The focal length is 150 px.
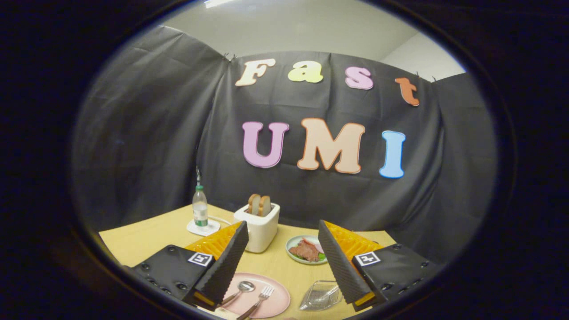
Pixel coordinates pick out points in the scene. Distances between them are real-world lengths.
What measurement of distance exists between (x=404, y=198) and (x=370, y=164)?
1.064 feet

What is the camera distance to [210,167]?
36.37 inches

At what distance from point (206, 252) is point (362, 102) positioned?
958mm

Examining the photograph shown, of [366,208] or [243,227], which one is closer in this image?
[243,227]

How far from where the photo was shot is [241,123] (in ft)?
2.910

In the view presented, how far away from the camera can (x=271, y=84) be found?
84.5 centimetres

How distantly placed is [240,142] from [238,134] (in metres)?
0.073

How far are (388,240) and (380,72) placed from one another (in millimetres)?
1237

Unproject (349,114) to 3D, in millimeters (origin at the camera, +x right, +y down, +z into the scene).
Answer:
(350, -331, 731)

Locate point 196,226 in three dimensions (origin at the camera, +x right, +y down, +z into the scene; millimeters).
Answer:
(-401, 303, 492)

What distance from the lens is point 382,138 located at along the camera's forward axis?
26.93 inches

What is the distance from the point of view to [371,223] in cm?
68.0

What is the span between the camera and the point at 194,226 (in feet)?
1.606

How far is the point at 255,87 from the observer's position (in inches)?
34.34

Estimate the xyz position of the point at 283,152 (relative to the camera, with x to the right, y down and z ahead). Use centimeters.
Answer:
(-2.3, -8.6, 81.3)

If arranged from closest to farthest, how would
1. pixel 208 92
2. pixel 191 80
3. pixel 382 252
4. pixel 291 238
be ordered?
pixel 382 252 < pixel 291 238 < pixel 191 80 < pixel 208 92

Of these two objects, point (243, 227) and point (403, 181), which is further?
point (403, 181)

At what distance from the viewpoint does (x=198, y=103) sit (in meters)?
0.866

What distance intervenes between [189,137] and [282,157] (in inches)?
28.09

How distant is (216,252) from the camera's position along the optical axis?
0.248ft

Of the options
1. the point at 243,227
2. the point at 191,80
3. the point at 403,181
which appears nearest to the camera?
the point at 243,227

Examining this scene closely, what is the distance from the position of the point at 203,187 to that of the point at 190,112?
0.646 meters

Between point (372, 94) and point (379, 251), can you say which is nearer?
point (379, 251)
